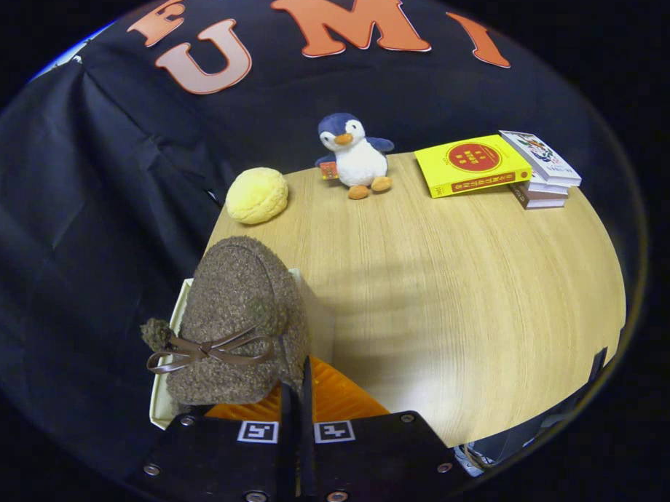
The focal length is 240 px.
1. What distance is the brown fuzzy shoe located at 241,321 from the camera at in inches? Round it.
Somewhere near 5 inches.
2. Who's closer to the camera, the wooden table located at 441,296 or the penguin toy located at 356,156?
It's the wooden table.
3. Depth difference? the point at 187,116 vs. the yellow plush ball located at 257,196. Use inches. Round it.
Just about 4 inches.
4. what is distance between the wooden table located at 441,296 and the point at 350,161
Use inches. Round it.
approx 15 inches
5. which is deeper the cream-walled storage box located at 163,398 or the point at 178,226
The point at 178,226 sits farther back.
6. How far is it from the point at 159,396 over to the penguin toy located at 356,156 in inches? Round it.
Approximately 24 inches.
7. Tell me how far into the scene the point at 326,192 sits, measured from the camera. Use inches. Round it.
The camera is 23 inches from the point at 326,192.
